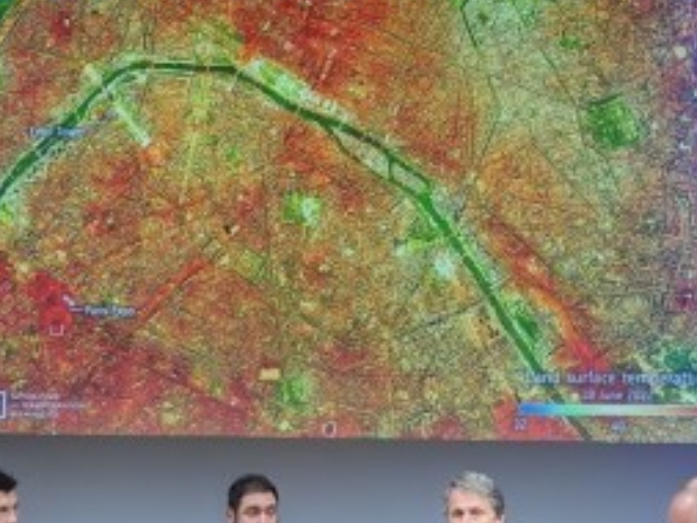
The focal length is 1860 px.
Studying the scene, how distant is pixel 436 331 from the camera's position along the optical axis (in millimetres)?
6655

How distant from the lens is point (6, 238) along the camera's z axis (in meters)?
6.86

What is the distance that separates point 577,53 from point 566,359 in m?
1.09

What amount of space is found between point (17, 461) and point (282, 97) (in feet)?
5.50

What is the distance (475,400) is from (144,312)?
1.24 metres

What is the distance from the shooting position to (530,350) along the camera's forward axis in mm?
6617

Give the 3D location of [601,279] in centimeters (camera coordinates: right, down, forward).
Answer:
(89, 6, 660)

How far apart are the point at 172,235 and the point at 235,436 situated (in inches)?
30.3

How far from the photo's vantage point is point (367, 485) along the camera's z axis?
6.77 meters

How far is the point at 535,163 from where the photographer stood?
21.9 ft

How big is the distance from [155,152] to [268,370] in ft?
2.97

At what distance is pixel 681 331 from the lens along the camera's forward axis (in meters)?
6.55

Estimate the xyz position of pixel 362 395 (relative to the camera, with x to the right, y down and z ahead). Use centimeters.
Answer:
(5, 48, 668)

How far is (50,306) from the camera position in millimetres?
6821

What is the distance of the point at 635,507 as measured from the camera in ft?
21.8

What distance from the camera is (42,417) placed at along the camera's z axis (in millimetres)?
6802

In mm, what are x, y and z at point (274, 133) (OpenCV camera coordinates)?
(-272, -468, 6782)

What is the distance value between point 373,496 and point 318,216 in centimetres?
104
